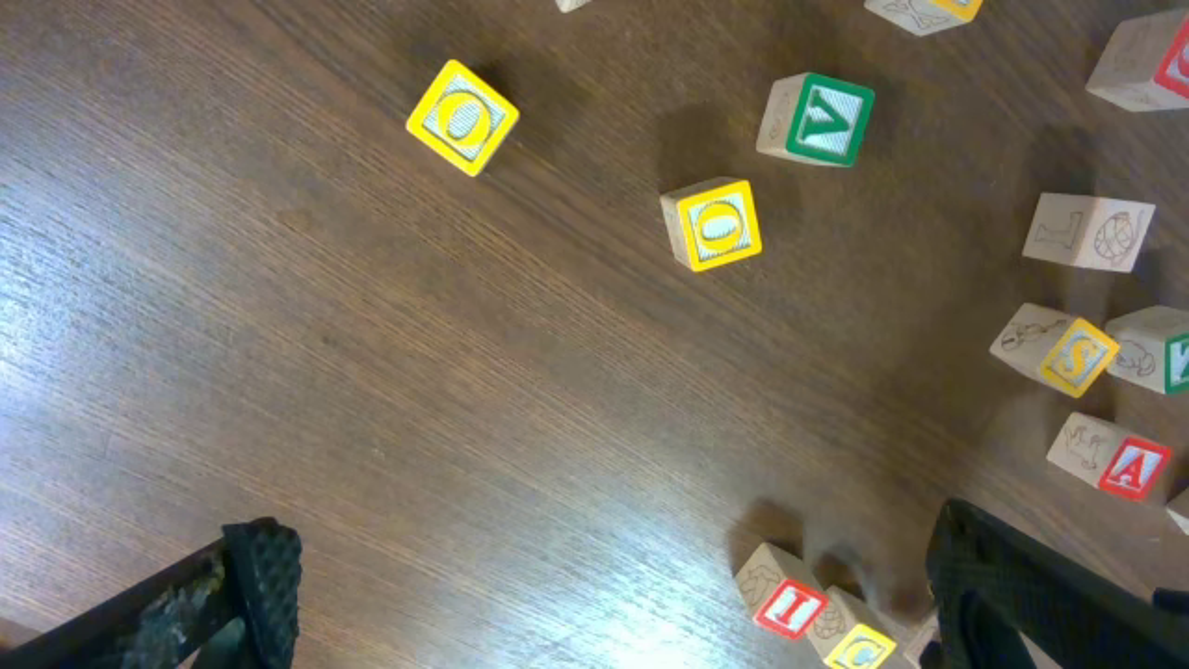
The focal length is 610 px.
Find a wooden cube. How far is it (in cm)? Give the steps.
Position in the image: (1050, 344)
Edge pixels: (1035, 379), (1074, 318)
Apparent size = √((1074 − 1035)² + (379 − 318)²) = 72 px
True size ≈ 3.2 cm
Distance = focal length × true size ÷ apparent size = 610 × 3.2 ÷ 72 = 27.1 cm
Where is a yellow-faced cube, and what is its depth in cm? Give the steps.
Position in the image: (465, 118)
Edge pixels: (427, 92), (499, 145)
Apparent size = √((499 − 427)² + (145 − 92)²) = 89 px
True size ≈ 3.1 cm
Distance = focal length × true size ÷ apparent size = 610 × 3.1 ÷ 89 = 21.2 cm
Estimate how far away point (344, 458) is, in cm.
28.3
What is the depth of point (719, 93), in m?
0.256
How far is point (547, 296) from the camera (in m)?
0.272
